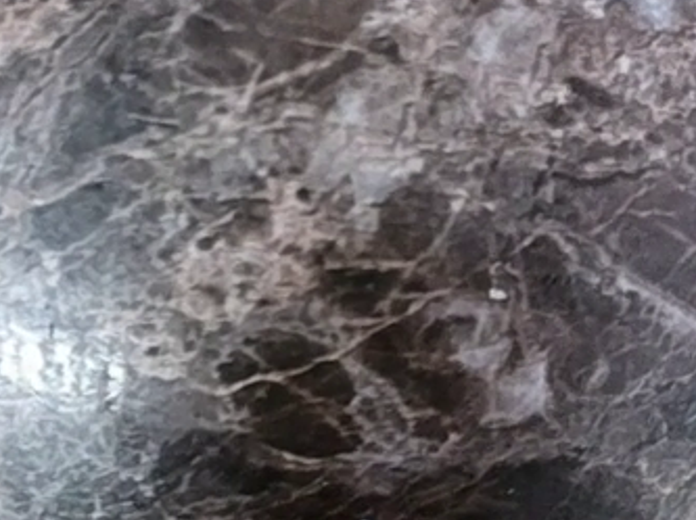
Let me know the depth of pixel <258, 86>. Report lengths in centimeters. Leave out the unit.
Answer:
7.7
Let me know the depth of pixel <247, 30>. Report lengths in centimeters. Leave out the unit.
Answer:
7.6
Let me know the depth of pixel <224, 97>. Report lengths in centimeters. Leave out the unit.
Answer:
7.8
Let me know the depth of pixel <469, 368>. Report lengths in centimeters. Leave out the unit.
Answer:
8.7
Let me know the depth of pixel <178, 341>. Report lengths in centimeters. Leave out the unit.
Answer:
8.4
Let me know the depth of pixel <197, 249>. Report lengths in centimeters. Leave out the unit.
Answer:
8.2
